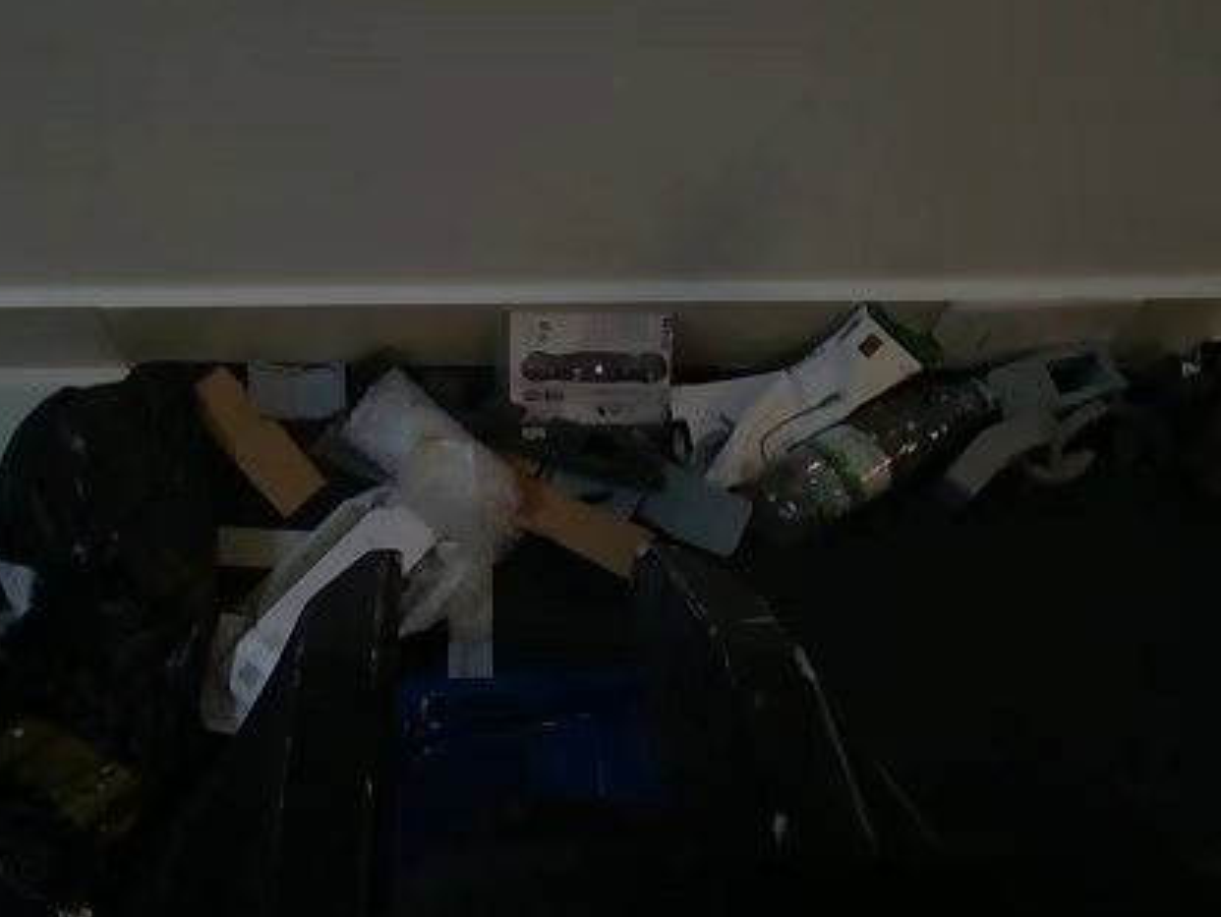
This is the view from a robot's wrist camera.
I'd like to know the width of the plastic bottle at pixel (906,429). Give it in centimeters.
roughly 5.2 cm

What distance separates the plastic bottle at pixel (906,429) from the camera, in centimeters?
roughly 80.3 cm

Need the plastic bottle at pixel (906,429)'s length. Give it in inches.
roughly 7.2 in

